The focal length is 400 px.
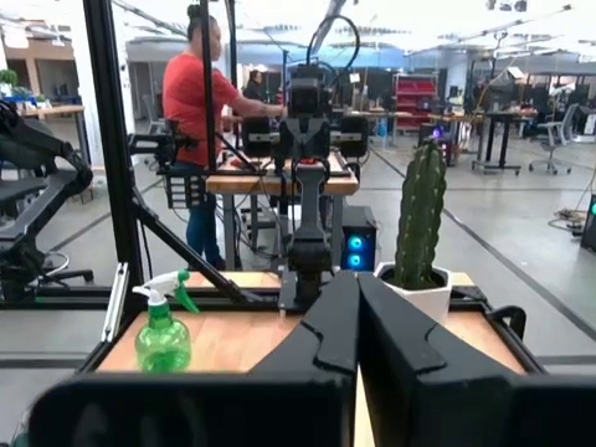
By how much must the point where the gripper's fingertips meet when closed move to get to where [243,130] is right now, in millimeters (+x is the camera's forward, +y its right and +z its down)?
(525, -100, -162)

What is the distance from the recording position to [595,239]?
3224 mm

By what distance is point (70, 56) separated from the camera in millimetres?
5204

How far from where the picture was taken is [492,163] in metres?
6.041

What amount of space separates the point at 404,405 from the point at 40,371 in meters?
2.349

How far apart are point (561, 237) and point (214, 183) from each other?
327.3cm

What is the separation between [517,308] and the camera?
767mm

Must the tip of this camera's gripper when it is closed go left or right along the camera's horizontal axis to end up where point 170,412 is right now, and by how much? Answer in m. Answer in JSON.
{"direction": "left", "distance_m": 0.028}

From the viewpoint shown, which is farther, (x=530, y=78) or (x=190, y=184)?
(x=530, y=78)

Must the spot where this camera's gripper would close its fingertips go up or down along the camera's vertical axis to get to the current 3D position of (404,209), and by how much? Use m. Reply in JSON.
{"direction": "up", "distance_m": 0.041}

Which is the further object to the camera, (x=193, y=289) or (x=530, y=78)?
(x=530, y=78)

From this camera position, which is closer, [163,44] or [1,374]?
[1,374]

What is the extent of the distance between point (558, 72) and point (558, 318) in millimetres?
4434

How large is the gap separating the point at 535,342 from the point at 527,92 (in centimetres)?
454.4

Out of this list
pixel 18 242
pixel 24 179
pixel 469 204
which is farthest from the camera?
pixel 469 204

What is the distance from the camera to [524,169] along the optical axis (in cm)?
588.2

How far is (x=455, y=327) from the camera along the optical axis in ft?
2.543

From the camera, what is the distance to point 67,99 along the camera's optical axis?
532.3 cm

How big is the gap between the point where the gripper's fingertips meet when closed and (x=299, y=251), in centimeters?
70.3

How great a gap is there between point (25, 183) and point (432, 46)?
15.611ft

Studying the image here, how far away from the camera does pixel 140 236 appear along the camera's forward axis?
2.714ft

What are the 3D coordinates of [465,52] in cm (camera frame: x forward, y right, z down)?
(525.2, 224.0, -228.9)

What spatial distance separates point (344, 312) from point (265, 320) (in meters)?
0.754

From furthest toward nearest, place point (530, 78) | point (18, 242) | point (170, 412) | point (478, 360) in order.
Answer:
point (530, 78) > point (18, 242) > point (478, 360) > point (170, 412)

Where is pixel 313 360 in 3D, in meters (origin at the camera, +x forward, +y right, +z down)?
(0.062, 0.002, 0.021)

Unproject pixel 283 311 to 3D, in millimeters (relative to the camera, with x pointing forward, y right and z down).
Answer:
(824, -28, 177)

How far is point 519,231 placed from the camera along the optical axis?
149.01 inches
